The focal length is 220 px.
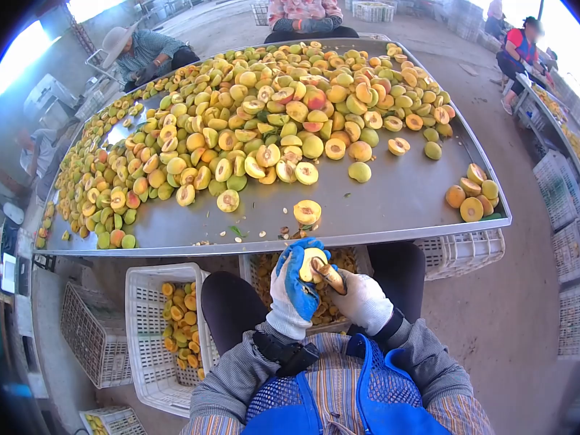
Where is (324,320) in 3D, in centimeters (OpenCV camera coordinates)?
(10.5, 31.8, 63.3)

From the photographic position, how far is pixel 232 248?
457mm

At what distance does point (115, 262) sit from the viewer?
100.1 centimetres

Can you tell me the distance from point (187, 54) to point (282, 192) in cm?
137.0

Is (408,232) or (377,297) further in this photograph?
(408,232)

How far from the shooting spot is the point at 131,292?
2.102 ft

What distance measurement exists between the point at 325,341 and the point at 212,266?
2.138 ft

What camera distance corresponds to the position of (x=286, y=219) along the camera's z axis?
52.3 cm

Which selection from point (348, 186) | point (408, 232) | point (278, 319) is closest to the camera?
point (278, 319)

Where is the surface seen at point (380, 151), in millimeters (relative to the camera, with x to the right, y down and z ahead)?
(251, -187, 574)

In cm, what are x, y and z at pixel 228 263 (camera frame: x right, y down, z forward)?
(-26.5, 19.7, 91.9)

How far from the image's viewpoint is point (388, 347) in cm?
28.9

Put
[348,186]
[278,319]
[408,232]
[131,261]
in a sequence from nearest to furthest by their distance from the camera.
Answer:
[278,319]
[408,232]
[348,186]
[131,261]

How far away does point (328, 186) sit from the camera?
548 mm

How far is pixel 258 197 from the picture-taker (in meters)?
0.577

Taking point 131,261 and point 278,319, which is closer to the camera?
point 278,319

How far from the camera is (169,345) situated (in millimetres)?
715

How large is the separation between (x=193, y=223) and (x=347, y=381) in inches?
20.07

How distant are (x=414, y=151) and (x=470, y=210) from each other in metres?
0.247

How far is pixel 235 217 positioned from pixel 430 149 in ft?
1.879

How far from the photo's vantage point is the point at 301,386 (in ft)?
0.746

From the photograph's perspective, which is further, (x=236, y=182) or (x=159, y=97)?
(x=159, y=97)

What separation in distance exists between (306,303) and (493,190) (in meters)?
0.581
